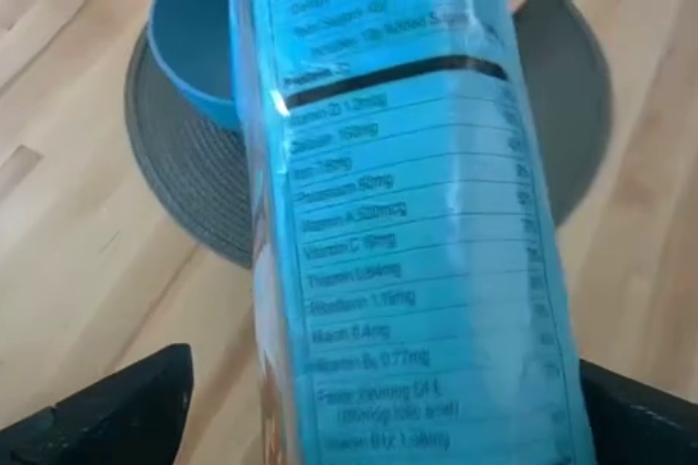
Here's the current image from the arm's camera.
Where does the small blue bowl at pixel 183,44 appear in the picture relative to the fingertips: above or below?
In the picture, the small blue bowl at pixel 183,44 is above the fingertips.

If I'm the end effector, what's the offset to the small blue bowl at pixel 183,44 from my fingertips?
97 millimeters to the left, 90 millimeters up and 255 millimeters forward in the gripper frame.

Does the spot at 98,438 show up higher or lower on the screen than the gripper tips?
In the frame, the spot at 98,438 appears lower than the gripper tips.

